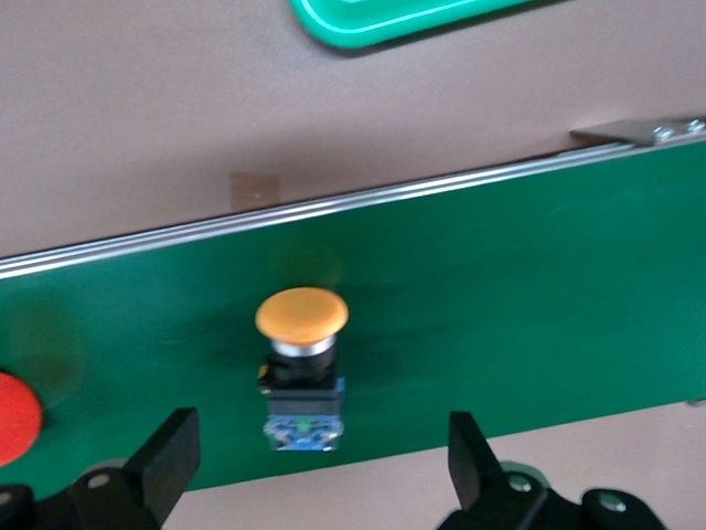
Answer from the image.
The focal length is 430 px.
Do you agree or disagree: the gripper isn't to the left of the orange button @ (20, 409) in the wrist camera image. Agree
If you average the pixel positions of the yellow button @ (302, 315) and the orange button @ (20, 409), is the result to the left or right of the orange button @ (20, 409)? Right
